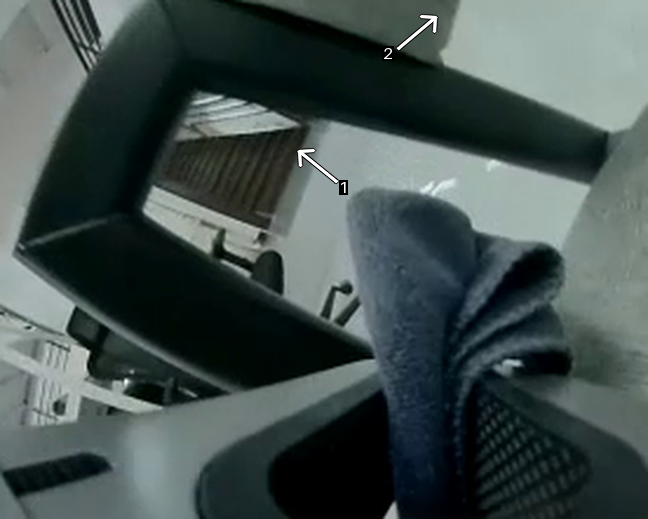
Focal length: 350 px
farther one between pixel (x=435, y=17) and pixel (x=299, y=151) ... Pixel (x=299, y=151).
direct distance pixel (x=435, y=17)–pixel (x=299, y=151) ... 422.3 centimetres.
